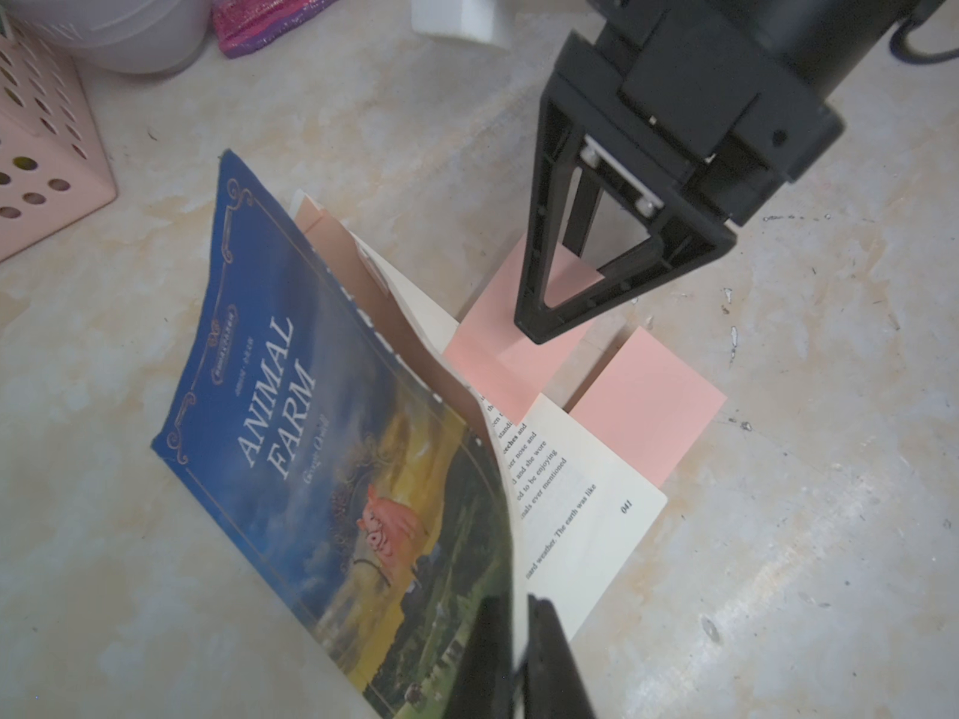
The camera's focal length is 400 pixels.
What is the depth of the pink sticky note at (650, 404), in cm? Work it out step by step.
Actual span ≈ 5.0 cm
Opposite edges: (613, 450), (684, 363)
Apparent span = sqrt((684 - 613)^2 + (450 - 363)^2) = 112 px
Depth = focal length * actual span / apparent span = 400 * 5.0 / 112 = 17.9 cm
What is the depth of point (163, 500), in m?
0.194
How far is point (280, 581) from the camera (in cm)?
18.2
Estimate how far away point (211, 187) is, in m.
0.237
